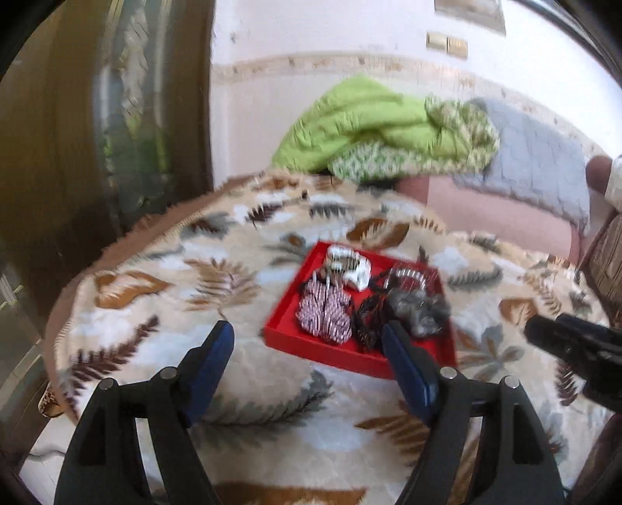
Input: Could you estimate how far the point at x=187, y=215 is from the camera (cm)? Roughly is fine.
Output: 57
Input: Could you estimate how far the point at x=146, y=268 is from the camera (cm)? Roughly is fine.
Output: 38
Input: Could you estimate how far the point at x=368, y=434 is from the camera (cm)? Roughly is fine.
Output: 19
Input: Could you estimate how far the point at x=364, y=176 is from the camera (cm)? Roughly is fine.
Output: 70
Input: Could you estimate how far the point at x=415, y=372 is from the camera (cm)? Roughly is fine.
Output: 8
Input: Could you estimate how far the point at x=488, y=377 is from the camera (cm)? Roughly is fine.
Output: 23
